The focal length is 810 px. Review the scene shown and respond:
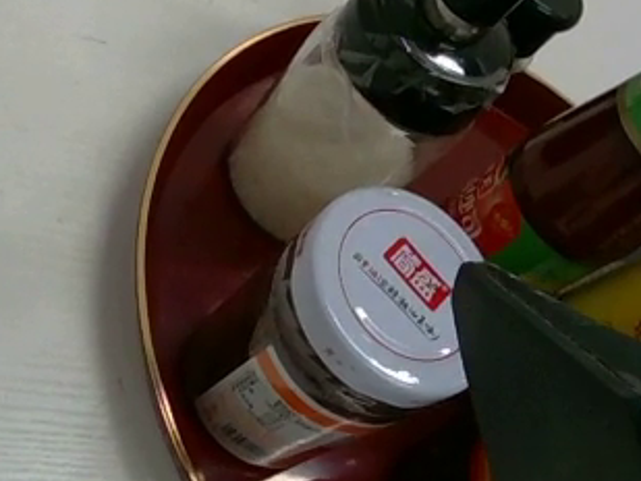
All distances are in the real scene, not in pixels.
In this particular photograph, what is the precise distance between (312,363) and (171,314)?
0.298ft

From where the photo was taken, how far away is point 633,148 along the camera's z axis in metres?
0.25

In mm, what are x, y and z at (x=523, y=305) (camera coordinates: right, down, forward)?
(29, 9, 120)

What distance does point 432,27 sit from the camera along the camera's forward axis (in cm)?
25.0

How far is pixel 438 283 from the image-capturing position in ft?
0.76

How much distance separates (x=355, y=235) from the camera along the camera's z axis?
223mm

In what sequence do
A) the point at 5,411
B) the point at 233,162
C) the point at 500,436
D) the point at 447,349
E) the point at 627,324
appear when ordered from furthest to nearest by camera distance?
the point at 233,162, the point at 627,324, the point at 5,411, the point at 447,349, the point at 500,436

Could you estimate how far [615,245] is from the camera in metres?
0.28

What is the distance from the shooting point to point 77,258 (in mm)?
286

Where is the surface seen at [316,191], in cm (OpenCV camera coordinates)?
(-0.2, -1.8, 29.8)

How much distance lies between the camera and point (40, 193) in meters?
0.29

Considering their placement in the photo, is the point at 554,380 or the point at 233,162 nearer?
the point at 554,380

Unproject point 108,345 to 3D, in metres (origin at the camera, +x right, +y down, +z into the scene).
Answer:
(-0.074, 0.036, 0.278)

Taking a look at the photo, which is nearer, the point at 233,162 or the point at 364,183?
the point at 364,183

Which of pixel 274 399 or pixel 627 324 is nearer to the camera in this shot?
pixel 274 399

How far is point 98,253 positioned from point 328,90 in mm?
102

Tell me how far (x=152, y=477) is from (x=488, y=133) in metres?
0.25

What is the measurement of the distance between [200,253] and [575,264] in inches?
5.30

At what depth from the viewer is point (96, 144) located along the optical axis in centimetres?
31.0

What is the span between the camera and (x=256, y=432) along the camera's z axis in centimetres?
25.4

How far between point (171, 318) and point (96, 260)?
34mm

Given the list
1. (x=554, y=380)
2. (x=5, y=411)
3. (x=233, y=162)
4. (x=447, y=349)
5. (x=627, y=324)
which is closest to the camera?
(x=554, y=380)

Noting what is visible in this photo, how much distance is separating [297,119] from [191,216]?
61mm
